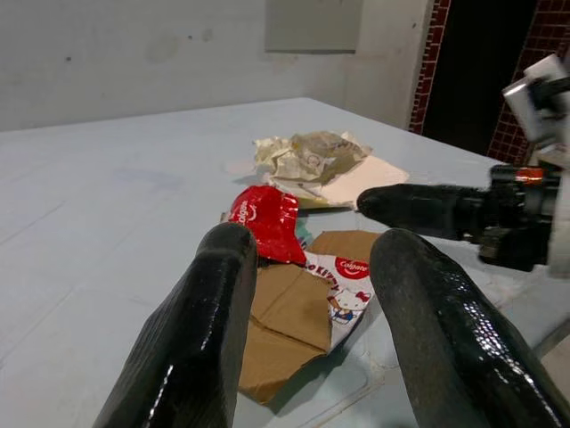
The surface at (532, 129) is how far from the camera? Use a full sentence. The camera sees the surface at (532, 129) at a depth of 0.198 metres.
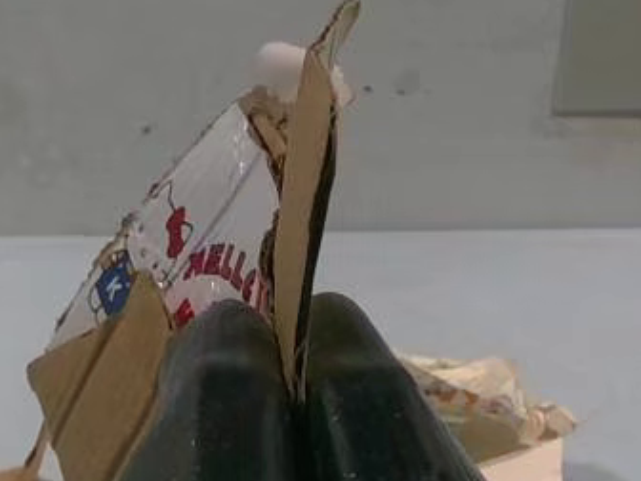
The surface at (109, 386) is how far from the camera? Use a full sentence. The camera sees the surface at (109, 386) at a depth of 0.178 metres.
